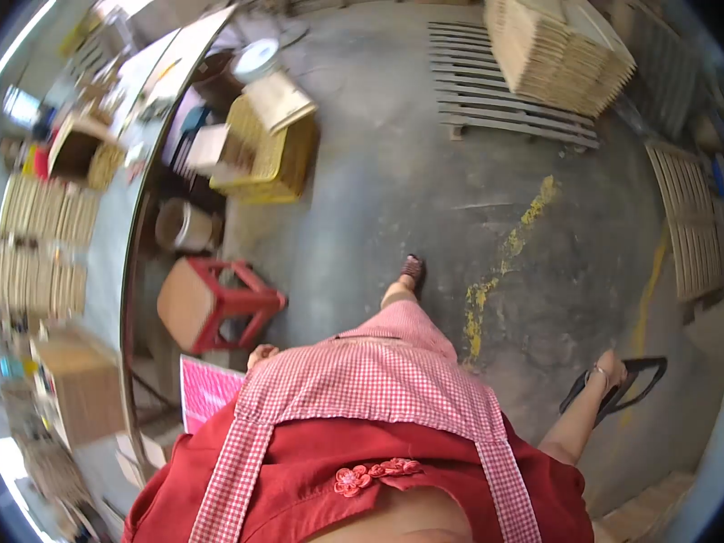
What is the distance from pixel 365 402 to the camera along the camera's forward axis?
207 millimetres

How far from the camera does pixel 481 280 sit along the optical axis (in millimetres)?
1231

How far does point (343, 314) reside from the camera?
135.4 cm

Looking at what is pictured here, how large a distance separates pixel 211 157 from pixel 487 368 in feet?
5.056

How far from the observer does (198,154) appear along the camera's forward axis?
0.948 metres

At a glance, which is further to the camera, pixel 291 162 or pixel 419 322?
pixel 291 162

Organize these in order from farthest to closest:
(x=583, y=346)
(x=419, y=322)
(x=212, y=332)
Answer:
(x=583, y=346)
(x=212, y=332)
(x=419, y=322)

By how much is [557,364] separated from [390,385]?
141.1 centimetres

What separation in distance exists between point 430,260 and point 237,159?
0.985 meters

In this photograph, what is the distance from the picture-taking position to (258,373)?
232mm

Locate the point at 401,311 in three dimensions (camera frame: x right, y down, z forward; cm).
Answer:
(9.6, 9.9, 67.5)

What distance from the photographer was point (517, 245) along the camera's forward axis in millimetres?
1217

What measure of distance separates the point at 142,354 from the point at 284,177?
1.281 metres

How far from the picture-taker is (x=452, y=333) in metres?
1.225

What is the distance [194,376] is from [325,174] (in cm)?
114.5

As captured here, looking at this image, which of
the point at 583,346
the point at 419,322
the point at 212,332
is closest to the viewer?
the point at 419,322

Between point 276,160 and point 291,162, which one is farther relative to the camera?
point 291,162

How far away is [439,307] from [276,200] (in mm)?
962

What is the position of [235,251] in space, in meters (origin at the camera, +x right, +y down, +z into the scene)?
(-0.689, -0.113, 1.416)

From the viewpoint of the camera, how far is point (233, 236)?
141.3cm

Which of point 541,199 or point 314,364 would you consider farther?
point 541,199

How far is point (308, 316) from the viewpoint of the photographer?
4.575 ft

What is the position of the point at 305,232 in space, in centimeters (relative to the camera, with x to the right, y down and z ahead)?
(-28.6, -19.5, 138.5)
